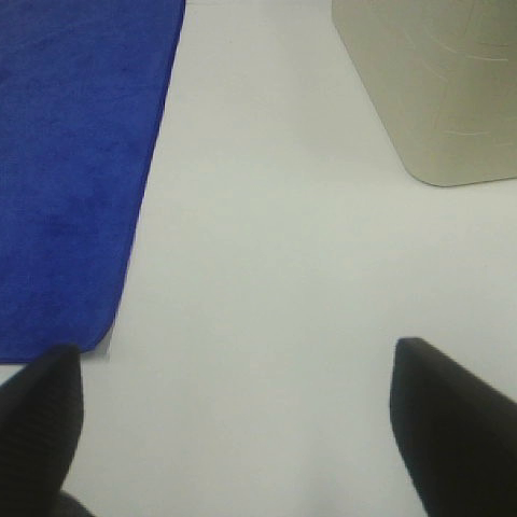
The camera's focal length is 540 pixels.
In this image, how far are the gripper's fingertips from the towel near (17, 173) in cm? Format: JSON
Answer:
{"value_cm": 28}
